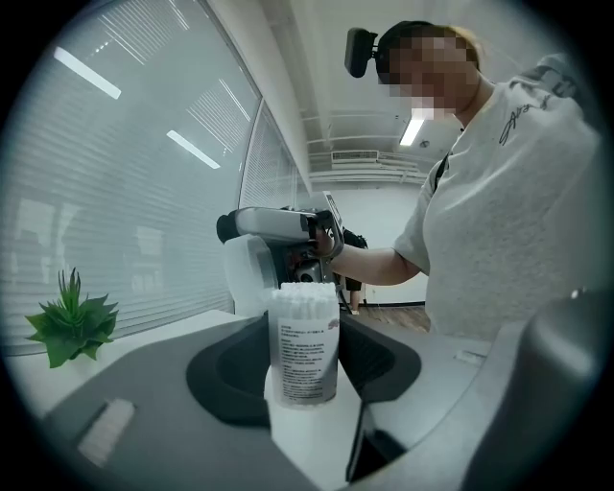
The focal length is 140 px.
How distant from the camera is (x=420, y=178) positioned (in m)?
2.45

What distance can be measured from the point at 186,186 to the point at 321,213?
0.58m

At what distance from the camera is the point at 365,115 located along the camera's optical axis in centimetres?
181.6

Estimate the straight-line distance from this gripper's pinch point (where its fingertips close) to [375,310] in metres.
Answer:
3.10

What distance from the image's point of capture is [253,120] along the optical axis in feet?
2.70

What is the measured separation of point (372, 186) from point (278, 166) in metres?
2.54

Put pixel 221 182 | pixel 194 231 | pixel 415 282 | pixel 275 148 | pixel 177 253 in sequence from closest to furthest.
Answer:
pixel 177 253, pixel 194 231, pixel 221 182, pixel 275 148, pixel 415 282

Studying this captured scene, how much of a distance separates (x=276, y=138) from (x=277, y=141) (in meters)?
0.04

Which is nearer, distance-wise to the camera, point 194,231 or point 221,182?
point 194,231

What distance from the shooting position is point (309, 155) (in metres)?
2.78

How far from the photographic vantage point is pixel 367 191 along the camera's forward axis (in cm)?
304.2

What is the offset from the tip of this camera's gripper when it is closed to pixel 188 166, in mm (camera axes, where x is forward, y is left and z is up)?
(327, 480, 366)

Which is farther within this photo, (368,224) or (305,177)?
(368,224)

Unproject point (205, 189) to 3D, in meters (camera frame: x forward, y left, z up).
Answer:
(0.541, 0.449, 0.246)

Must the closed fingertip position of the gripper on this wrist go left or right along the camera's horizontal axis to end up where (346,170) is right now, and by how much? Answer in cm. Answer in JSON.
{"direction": "right", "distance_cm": 76.9}

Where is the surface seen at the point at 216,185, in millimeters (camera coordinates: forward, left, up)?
(602, 438, 286)

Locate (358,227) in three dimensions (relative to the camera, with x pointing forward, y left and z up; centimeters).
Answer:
(293.6, -106.5, 36.1)

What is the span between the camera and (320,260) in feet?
0.63

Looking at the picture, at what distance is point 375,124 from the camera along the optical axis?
2.01 m

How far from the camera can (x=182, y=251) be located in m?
0.45

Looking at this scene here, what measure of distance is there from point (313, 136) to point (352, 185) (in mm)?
1361

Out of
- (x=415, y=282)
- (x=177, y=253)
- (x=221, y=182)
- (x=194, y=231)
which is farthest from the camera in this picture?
(x=415, y=282)

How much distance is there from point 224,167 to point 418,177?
11.321 feet

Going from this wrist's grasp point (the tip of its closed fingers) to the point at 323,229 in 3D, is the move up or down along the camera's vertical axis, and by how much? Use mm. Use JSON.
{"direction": "up", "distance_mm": 74}

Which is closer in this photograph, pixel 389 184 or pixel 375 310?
pixel 375 310

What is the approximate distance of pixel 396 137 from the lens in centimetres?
201.0
